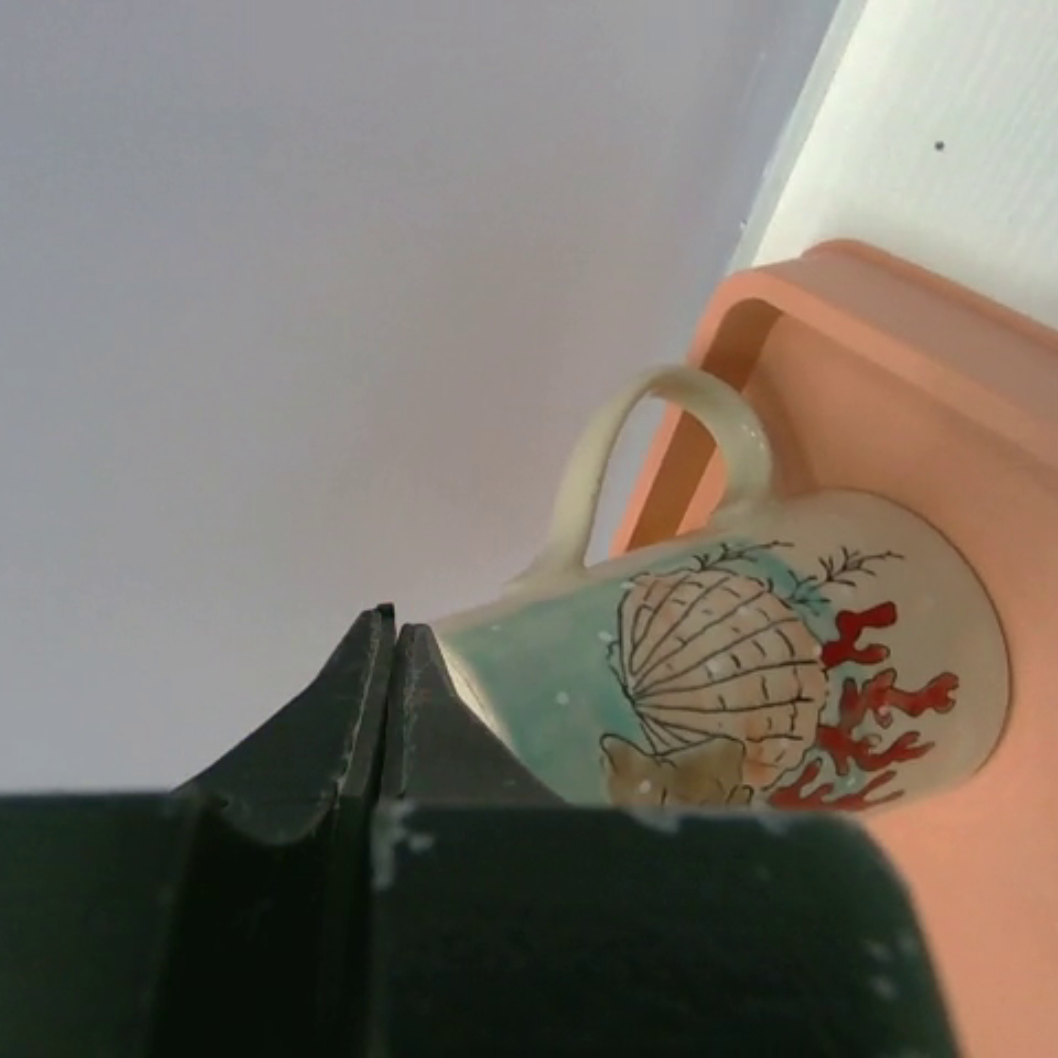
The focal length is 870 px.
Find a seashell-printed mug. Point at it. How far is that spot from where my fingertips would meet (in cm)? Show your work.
Where the fingertips would meet: at (398, 639), depth ≈ 14.9 cm
Seashell-printed mug: at (792, 655), depth ≈ 19.3 cm
Forward = object depth − fingertip depth = 19.3 − 14.9 = 4.4 cm
Right of the fingertips ≈ 8.6 cm
Down from the fingertips ≈ 0.9 cm
Straight-line distance = √(forward² + right² + down²) = √(4.4² + 8.6² + 0.9²) = 9.7 cm
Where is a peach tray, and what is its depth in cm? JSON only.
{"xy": [992, 402], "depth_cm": 19.1}
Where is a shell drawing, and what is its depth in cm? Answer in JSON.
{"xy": [719, 666], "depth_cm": 18.7}
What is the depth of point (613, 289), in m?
0.302
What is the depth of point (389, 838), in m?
0.034
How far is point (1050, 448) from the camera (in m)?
0.183
